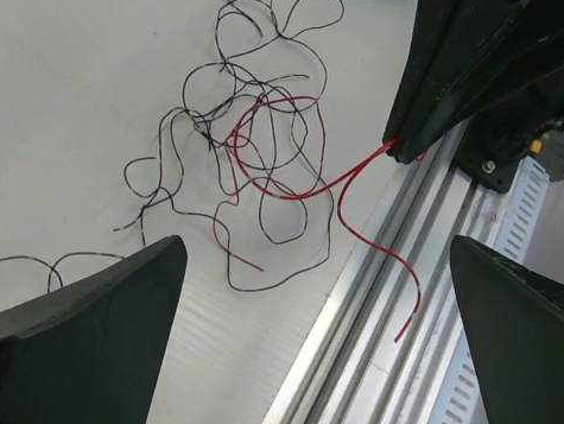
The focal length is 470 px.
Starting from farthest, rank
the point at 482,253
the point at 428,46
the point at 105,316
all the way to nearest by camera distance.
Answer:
the point at 428,46
the point at 482,253
the point at 105,316

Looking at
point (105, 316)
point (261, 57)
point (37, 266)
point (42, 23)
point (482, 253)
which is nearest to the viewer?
point (105, 316)

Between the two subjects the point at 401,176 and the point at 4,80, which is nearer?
the point at 4,80

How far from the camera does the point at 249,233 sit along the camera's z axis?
15.74 inches

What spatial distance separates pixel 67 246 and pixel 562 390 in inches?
13.78

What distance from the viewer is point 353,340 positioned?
40.4cm

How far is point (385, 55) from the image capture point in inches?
19.53

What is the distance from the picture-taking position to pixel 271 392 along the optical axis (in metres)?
0.372

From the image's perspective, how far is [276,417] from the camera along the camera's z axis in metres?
0.369

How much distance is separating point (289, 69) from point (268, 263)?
194 mm

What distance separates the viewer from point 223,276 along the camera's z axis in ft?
1.261

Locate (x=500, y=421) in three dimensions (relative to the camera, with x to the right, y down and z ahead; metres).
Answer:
(0.051, 0.049, 0.107)

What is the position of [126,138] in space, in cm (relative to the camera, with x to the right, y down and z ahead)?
(-13.2, -6.2, 39.0)

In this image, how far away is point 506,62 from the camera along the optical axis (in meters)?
0.149

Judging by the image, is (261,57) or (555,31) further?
(261,57)

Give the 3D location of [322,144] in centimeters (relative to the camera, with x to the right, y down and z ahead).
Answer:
(3.5, -6.6, 44.3)

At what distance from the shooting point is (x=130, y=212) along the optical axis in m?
0.376

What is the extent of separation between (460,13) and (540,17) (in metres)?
0.025

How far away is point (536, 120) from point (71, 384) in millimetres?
478

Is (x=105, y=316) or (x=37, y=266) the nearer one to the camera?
(x=105, y=316)

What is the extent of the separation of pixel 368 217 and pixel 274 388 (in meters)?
0.173

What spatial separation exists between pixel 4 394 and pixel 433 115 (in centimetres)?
15.2

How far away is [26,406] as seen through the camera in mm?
74
